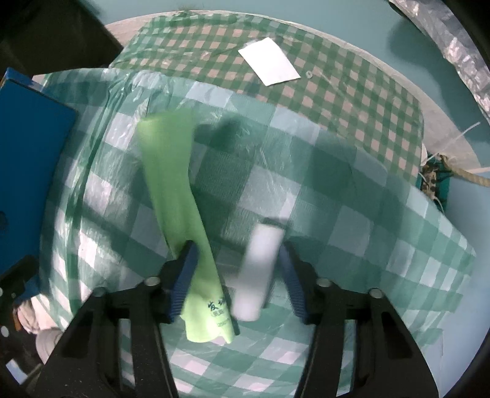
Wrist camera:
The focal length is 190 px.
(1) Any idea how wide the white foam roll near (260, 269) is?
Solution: 2.1 centimetres
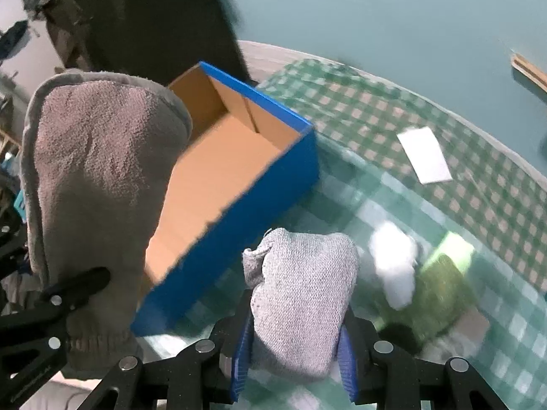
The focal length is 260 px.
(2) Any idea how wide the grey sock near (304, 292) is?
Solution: 3.7 centimetres
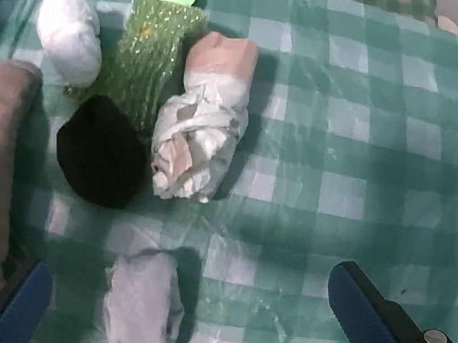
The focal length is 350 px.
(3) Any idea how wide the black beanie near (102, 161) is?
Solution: 6.8 centimetres
